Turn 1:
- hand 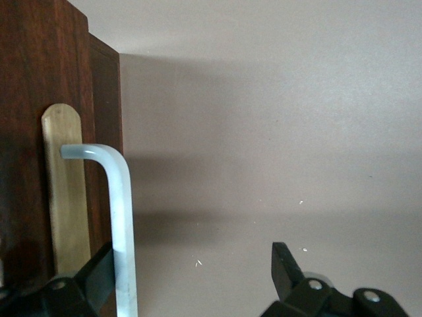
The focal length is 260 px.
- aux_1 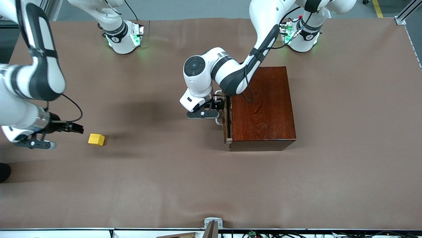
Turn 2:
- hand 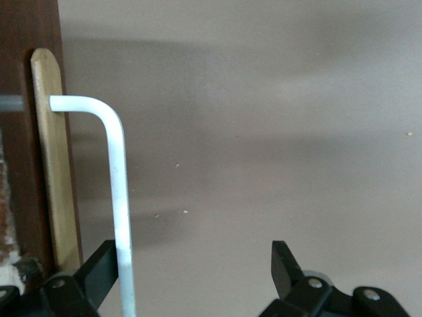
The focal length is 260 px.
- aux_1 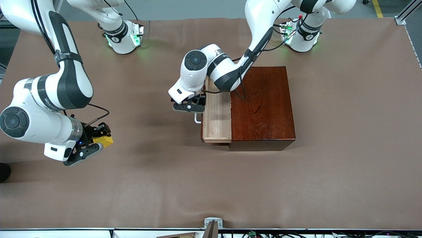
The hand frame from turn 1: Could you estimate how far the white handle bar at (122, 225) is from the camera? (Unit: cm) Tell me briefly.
Looks like 13.3 cm.

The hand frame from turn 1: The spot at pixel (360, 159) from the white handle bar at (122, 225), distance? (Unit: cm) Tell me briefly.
24.9 cm

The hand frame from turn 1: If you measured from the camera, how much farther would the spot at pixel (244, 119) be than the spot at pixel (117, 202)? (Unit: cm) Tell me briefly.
By about 14.5 cm.

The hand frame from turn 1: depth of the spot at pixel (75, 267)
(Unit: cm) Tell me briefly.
Roughly 14.5 cm from the viewpoint.

